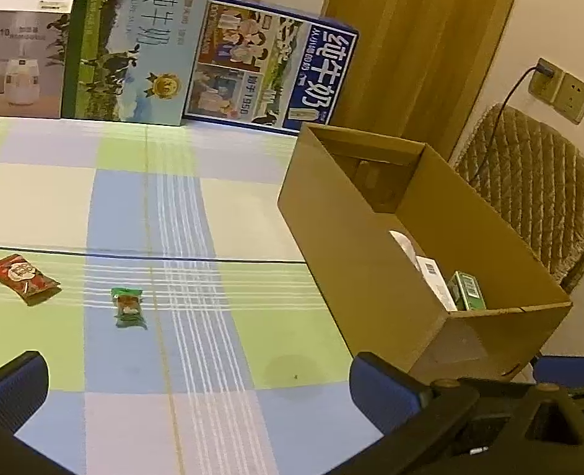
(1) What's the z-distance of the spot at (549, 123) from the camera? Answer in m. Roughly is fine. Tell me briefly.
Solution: Seen from the camera, the spot at (549, 123) lies at a depth of 0.92 meters.
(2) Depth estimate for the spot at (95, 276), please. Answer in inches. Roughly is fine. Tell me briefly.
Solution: From the viewpoint of this photo, the spot at (95, 276) is 17 inches away.
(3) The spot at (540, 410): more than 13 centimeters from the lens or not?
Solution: No
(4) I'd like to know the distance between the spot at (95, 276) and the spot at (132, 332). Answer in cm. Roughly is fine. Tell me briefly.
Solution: The straight-line distance between the spot at (95, 276) and the spot at (132, 332) is 8 centimeters.
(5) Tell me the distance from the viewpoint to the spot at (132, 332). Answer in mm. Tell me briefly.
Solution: The z-distance from the camera to the spot at (132, 332) is 396 millimeters.
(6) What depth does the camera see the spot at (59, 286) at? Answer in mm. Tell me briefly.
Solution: The z-distance from the camera to the spot at (59, 286) is 405 millimeters.
